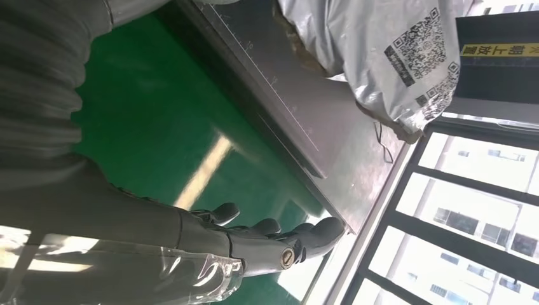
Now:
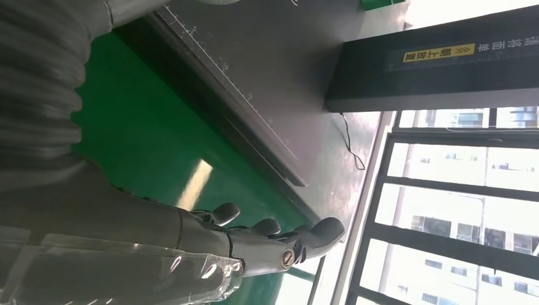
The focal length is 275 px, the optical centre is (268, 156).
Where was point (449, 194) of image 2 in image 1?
[482, 194]
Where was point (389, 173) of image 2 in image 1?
[420, 163]
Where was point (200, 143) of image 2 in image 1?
[219, 125]
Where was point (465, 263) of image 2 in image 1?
[483, 266]
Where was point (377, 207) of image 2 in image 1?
[400, 196]
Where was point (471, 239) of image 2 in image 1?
[497, 242]
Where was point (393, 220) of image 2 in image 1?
[415, 211]
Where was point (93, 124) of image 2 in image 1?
[106, 95]
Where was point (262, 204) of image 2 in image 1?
[277, 188]
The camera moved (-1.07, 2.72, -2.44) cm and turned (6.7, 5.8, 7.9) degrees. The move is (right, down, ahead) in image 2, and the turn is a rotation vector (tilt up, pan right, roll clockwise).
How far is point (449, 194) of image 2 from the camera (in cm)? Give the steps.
Match in image 1: (482, 194)
Lens distortion: small
Corrected for the turn = (482, 194) rotated by (-6.7, -5.8, -7.9) degrees = (449, 197)
Parallax in y = 197 - 194 = 3 px, too small to triangulate
Depth by eye ~ 308.8 cm
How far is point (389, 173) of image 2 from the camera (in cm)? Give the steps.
Match in image 1: (420, 163)
Lens distortion: small
Corrected for the turn = (420, 163) rotated by (-6.7, -5.8, -7.9) degrees = (388, 176)
Parallax in y = 176 - 173 = 3 px, too small to triangulate
Depth by eye ~ 356.9 cm
